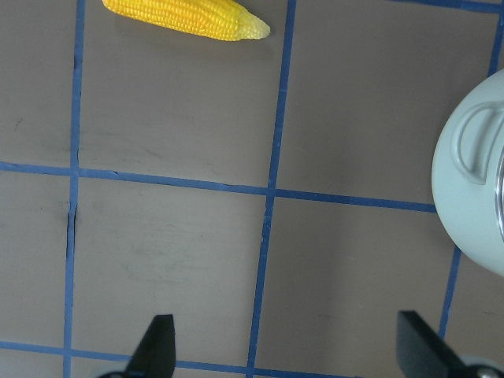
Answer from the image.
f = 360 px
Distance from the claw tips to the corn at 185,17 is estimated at 331 mm.
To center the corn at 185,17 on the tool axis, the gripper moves 84 mm to the left and 213 mm up.
